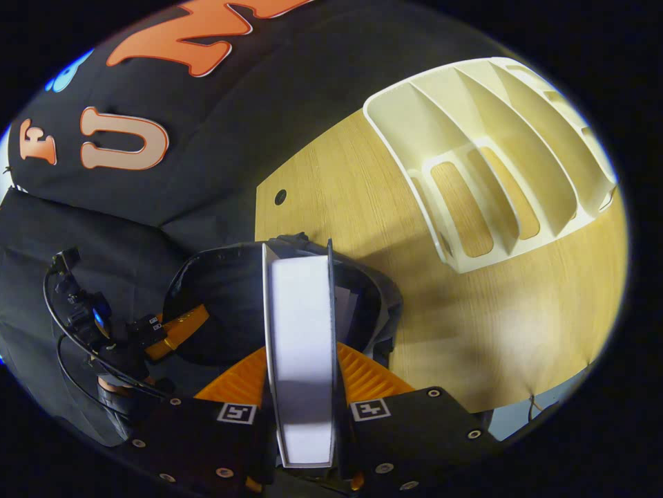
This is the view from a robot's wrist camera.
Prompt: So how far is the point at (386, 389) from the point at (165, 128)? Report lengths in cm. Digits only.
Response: 67.9

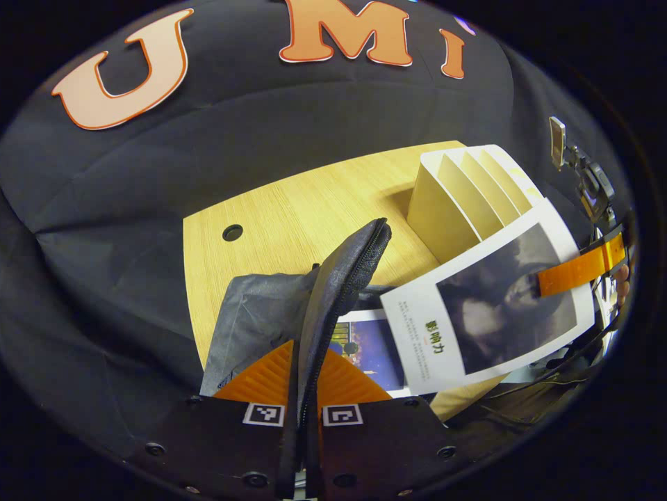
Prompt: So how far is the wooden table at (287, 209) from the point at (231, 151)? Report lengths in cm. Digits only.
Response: 21.6

